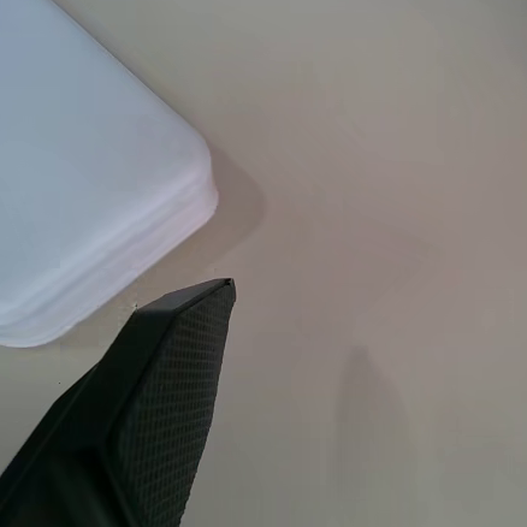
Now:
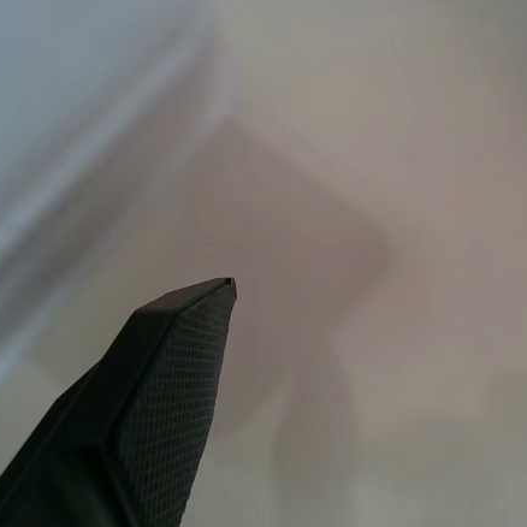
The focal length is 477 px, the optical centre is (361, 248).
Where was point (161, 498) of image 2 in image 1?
on the gripper
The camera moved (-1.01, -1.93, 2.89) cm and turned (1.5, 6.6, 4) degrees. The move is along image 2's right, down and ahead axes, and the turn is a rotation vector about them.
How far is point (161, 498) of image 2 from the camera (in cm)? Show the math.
In image 1: it moves with the camera, so can't triangulate
Estimated depth ~ 6.5 cm
